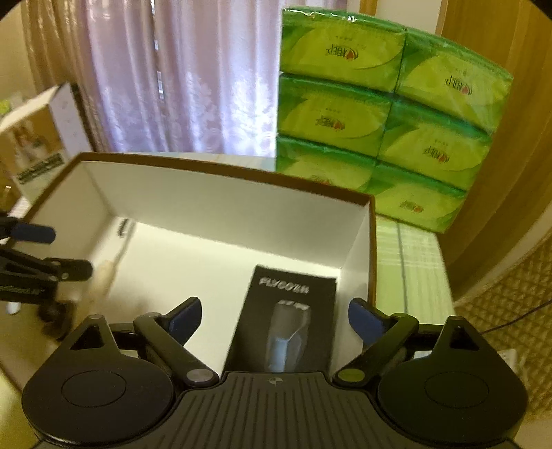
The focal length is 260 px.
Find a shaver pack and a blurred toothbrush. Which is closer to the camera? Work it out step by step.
Shaver pack: at (290, 321), depth ≈ 20.5 cm
Blurred toothbrush: at (114, 256), depth ≈ 28.8 cm
Depths: 20.5 < 28.8
Closer to the camera: shaver pack
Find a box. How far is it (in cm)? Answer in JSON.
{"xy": [371, 256], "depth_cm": 17.2}
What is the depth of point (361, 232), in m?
0.21
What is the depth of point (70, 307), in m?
0.22
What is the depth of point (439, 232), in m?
0.32
